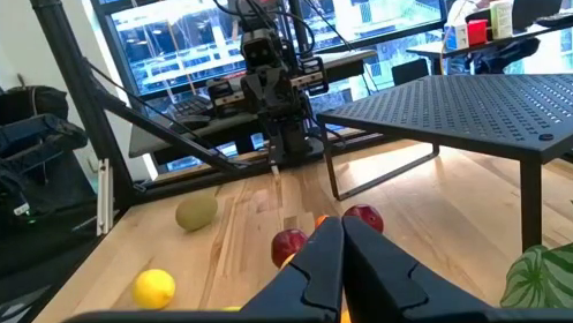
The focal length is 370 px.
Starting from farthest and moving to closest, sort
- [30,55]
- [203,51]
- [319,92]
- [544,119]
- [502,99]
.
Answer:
[203,51] > [30,55] > [319,92] > [502,99] > [544,119]

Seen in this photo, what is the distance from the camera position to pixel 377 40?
3.385 m

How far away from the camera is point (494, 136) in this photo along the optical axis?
0.941 feet

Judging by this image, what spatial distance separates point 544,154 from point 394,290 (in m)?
0.245

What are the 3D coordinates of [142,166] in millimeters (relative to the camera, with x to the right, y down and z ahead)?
(-329, 12, 880)

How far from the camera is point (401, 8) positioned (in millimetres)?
3276

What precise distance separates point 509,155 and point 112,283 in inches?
19.08

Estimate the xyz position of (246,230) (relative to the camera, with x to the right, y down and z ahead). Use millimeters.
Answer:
(-57, 99, 542)

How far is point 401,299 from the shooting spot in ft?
0.195

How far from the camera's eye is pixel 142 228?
0.645 m

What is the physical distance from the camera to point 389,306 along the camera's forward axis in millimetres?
61

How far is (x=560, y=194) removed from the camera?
0.420 metres

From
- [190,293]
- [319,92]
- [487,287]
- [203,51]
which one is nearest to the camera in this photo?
[487,287]

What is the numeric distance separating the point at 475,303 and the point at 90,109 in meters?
0.780

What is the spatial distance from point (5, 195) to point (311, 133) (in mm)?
643

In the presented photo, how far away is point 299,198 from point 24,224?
617 mm

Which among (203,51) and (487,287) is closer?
(487,287)

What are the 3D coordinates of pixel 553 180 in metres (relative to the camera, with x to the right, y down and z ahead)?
(0.342, 0.024, 0.451)

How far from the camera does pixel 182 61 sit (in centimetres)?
361.3

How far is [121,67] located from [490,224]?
12.559 feet

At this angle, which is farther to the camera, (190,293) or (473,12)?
(473,12)

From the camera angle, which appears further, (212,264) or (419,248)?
(212,264)

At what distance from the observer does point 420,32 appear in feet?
10.902
